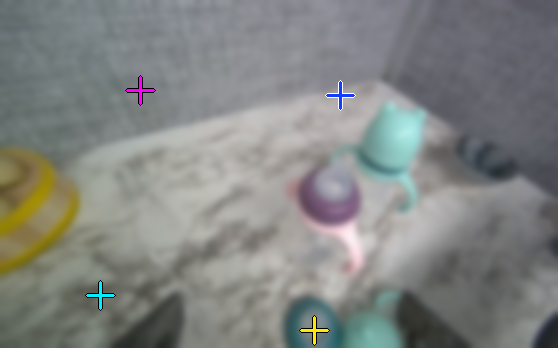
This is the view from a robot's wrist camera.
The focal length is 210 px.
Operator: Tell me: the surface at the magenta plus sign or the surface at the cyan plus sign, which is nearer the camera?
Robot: The surface at the cyan plus sign
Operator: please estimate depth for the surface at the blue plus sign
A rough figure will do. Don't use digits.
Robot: Twenty-four inches
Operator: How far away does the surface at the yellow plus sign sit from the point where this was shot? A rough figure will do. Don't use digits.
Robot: Nine inches
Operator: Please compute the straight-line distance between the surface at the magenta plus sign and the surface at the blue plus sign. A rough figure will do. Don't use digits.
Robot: Nineteen inches
